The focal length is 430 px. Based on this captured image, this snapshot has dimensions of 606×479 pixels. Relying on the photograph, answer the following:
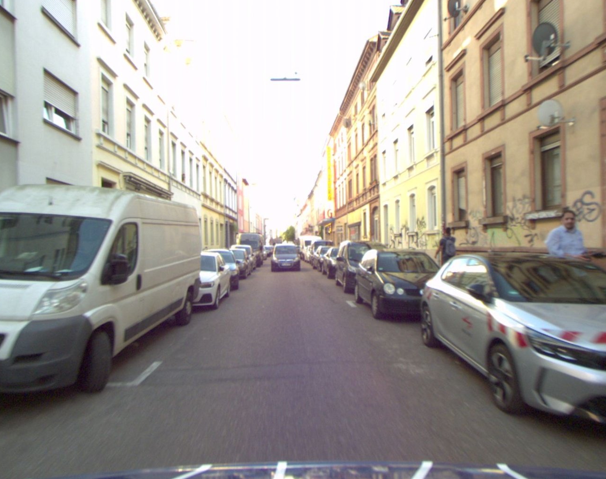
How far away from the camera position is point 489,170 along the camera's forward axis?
13.3 meters

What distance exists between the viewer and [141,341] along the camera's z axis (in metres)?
6.09

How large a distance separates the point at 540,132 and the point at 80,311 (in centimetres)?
981

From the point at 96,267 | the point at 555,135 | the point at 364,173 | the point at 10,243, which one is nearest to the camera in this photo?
the point at 96,267

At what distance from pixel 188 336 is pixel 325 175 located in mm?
55360

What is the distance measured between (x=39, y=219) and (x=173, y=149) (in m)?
18.5

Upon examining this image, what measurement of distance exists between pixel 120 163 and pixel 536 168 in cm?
1287

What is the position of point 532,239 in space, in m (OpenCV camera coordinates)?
(5.63, 0.03, 10.92)

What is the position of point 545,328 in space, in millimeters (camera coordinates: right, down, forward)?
(2127, 785, 3894)

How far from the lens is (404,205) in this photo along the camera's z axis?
22303 mm

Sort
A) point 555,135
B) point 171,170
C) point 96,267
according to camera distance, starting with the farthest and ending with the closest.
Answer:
1. point 171,170
2. point 555,135
3. point 96,267

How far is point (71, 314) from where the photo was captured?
4302mm

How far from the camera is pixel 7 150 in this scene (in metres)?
8.79

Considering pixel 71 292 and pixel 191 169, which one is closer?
pixel 71 292

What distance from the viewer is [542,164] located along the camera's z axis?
10.7 m

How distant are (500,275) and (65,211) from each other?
17.3 feet

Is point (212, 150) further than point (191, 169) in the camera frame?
Yes

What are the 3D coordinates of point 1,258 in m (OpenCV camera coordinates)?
(-4.08, 0.26, 5.56)

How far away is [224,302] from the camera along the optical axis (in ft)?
42.2

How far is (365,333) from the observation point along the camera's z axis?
8085 mm

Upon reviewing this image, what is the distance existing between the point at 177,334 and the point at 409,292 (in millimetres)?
4650

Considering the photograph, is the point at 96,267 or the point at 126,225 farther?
the point at 126,225

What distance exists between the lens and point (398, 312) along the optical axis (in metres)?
8.15
